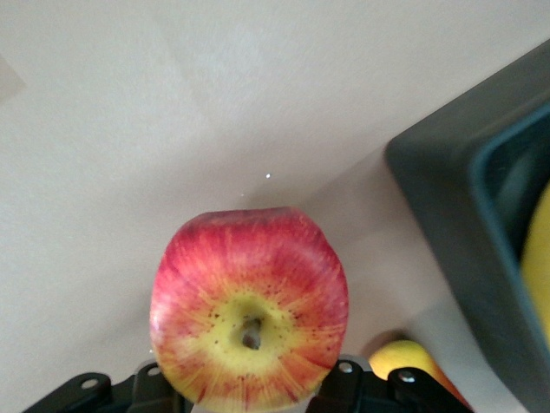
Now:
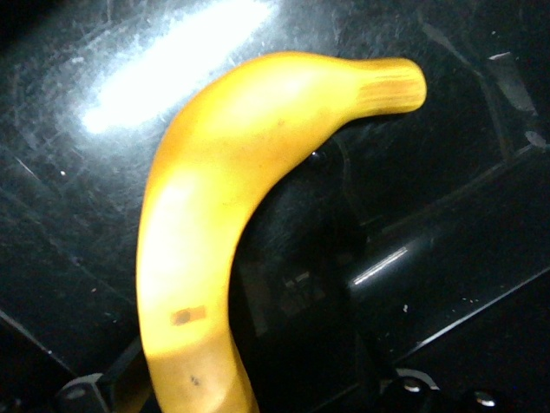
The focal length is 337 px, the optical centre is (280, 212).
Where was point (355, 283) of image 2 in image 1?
out of view
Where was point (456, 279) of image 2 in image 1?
out of view
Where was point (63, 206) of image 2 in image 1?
[488, 187]
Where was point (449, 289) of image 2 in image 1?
out of view
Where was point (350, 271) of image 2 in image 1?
out of view
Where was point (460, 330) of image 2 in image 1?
out of view
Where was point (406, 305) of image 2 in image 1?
out of view
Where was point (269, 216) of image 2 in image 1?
out of view
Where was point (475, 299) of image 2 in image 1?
out of view
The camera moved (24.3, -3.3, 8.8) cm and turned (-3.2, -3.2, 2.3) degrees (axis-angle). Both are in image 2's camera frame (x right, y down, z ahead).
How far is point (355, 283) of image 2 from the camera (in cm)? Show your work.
In image 1: out of view, so can't triangulate
Depth ≈ 15.5 cm
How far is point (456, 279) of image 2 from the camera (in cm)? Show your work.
In image 1: out of view, so can't triangulate
Depth ≈ 15.9 cm
